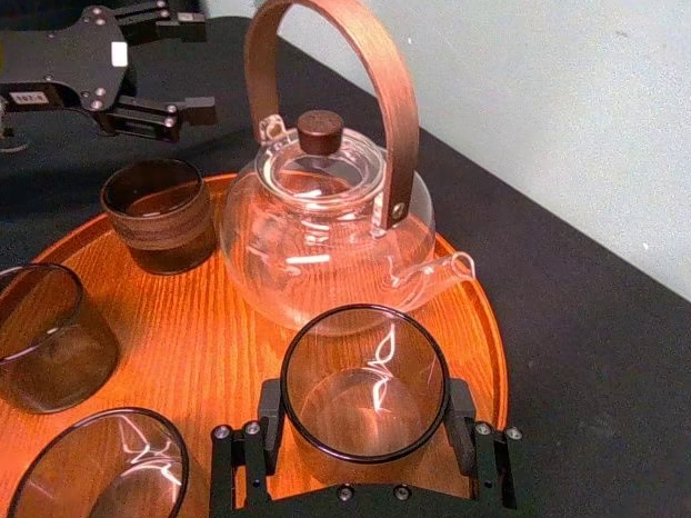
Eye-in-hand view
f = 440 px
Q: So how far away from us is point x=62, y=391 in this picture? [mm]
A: Approx. 243 mm
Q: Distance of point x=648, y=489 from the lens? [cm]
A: Approx. 22.4 cm
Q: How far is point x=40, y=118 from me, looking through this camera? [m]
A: Approx. 0.497 m
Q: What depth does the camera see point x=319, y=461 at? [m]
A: Approx. 0.167 m
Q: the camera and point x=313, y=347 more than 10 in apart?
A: No
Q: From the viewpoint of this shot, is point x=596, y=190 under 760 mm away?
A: Yes
